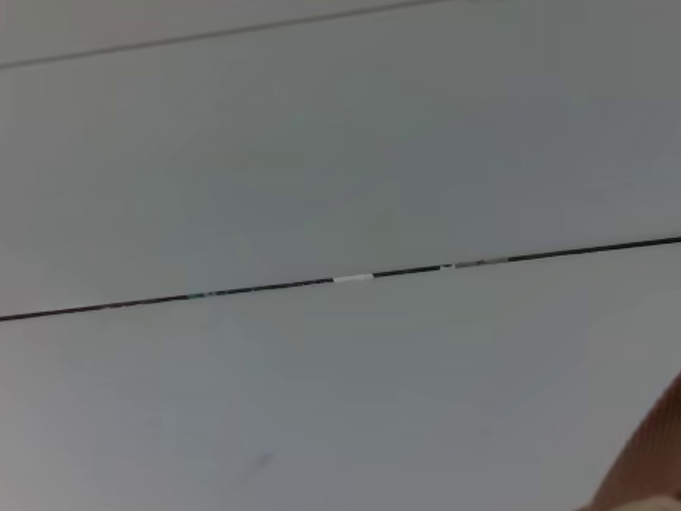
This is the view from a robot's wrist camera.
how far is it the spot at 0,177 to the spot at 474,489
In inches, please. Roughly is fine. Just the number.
19
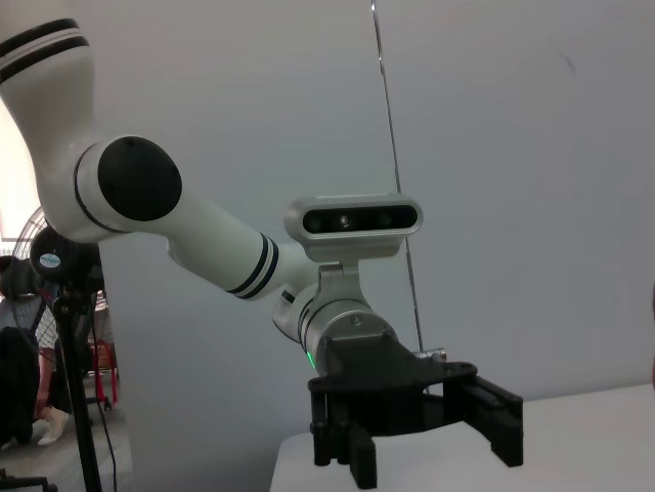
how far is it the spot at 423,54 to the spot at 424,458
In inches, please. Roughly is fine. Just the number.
19
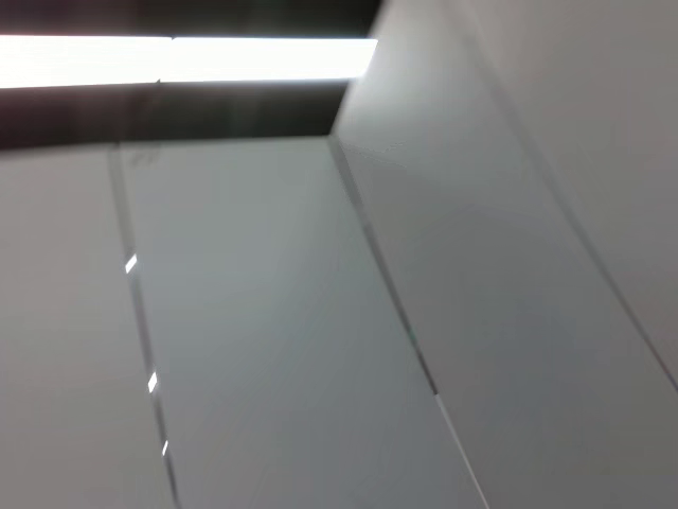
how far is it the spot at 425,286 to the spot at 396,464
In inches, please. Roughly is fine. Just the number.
10
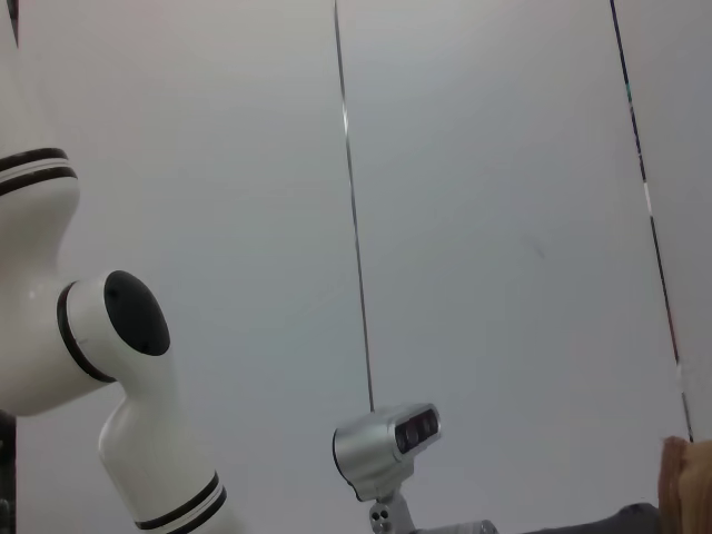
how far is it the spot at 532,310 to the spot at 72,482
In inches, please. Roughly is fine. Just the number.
22
